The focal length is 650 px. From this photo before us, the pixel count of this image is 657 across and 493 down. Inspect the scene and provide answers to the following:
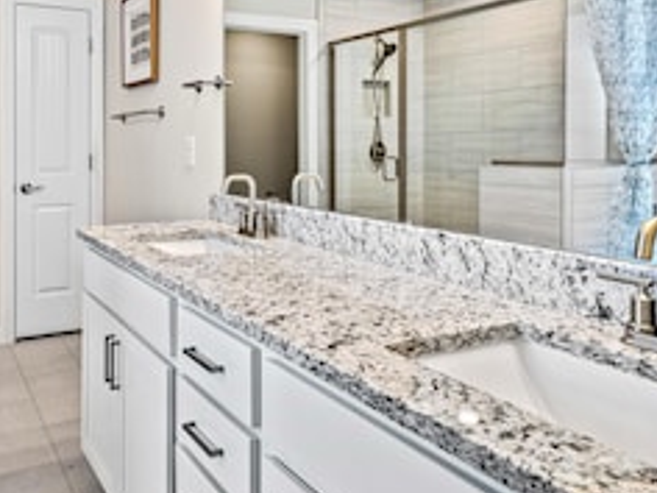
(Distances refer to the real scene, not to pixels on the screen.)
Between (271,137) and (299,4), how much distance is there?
0.46m

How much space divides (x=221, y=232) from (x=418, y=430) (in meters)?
1.48

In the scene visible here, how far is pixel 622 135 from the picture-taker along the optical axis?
4.06ft

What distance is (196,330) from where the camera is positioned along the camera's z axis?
1347 millimetres

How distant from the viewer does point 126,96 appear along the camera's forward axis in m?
3.23

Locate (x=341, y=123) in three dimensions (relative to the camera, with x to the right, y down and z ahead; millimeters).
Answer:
(19, -375, 1911)

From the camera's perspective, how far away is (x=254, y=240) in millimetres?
2078

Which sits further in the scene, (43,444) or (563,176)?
(43,444)

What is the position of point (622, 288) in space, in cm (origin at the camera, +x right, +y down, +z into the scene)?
(47, 5, 120)

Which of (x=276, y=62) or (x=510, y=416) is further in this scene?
(x=276, y=62)

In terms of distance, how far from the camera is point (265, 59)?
212 cm

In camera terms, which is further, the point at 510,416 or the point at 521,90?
the point at 521,90

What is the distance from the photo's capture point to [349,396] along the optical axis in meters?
0.94

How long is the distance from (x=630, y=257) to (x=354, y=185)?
2.65 feet

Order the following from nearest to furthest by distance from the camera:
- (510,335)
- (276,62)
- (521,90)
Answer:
(510,335), (521,90), (276,62)

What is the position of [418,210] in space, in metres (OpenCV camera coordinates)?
(0.20, -0.11, 1.68)

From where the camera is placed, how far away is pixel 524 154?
143cm

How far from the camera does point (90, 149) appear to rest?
3.55 metres

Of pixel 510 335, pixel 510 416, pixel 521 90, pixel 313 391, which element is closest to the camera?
pixel 510 416

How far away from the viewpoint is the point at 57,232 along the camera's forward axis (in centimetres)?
353

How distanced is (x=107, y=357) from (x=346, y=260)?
750 millimetres

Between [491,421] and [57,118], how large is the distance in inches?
128

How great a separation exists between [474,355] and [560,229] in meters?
0.36
